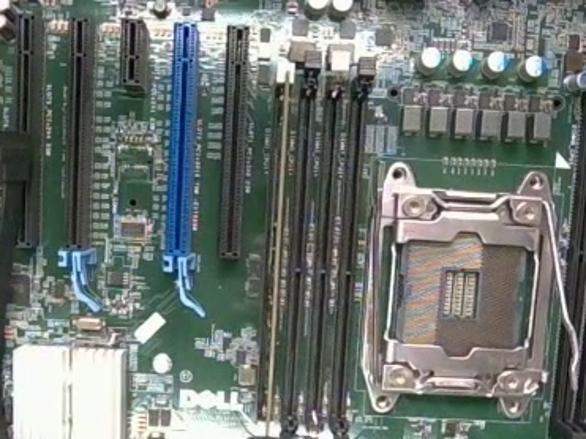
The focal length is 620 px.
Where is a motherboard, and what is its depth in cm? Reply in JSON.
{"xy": [338, 160], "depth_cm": 25.1}
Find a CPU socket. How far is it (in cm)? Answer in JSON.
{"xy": [462, 262], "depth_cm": 25.3}
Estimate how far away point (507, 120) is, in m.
0.244
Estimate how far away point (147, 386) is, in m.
0.259
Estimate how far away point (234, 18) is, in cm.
24.6
